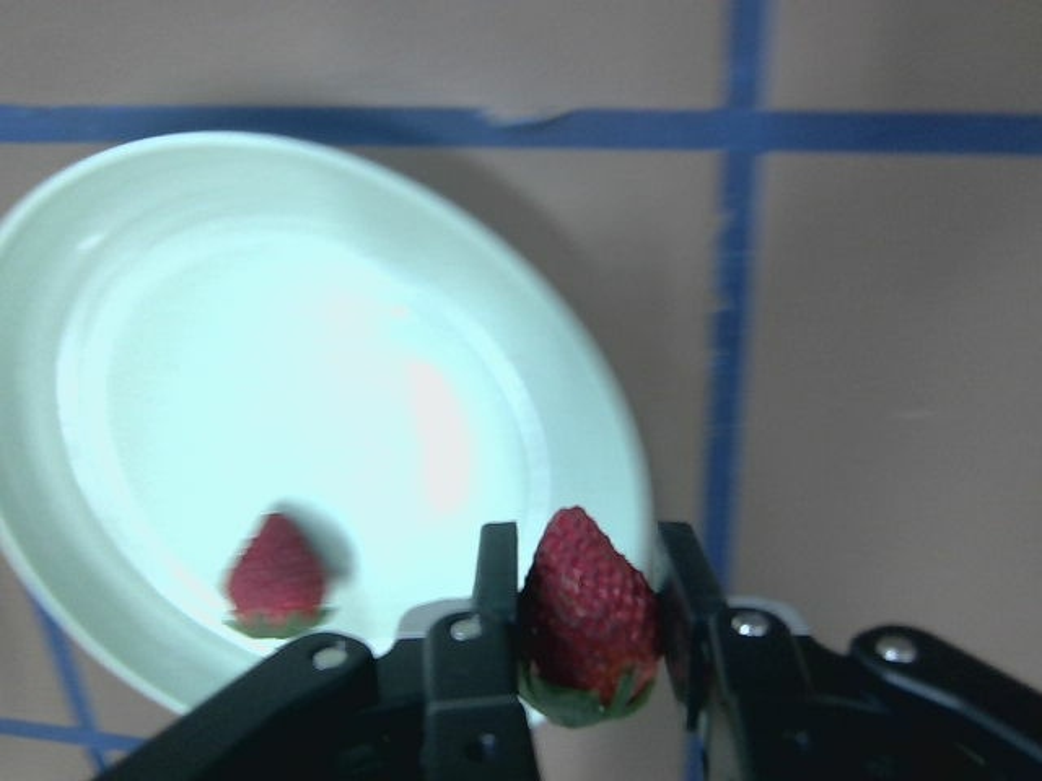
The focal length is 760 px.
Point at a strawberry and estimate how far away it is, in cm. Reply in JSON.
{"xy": [583, 609], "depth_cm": 13.5}
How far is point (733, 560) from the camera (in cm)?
23.6
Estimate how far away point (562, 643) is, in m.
0.133
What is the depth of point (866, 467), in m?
0.218
